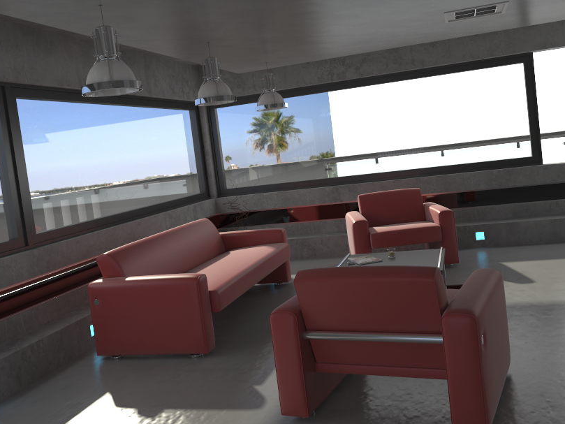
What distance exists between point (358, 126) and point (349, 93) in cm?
48

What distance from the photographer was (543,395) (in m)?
3.61

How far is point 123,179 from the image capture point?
7.30 m

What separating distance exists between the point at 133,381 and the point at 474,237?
5.17 metres

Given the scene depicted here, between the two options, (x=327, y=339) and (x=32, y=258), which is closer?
(x=327, y=339)

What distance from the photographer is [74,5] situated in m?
3.87

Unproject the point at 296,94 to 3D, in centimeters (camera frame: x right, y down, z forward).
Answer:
(21, -174, 912)

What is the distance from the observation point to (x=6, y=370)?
4.60m

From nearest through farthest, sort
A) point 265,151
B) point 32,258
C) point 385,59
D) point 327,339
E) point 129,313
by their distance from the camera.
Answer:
point 327,339 → point 129,313 → point 32,258 → point 385,59 → point 265,151

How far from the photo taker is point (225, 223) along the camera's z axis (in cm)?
955

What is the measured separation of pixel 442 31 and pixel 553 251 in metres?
2.91

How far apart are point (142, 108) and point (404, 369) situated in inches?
217

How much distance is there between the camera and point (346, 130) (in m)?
9.05

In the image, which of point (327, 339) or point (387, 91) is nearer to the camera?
point (327, 339)

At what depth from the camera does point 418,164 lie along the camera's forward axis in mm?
8827

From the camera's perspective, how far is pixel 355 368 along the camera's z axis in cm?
358

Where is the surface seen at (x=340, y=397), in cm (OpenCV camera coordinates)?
(36, 116, 391)

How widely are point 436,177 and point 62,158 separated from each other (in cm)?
497

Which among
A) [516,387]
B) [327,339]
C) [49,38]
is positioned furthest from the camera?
[49,38]

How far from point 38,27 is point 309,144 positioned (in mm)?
4469

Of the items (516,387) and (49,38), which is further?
(49,38)

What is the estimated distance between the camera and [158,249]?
19.6 ft

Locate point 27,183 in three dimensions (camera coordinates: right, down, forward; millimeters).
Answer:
(-2321, -261, 5594)
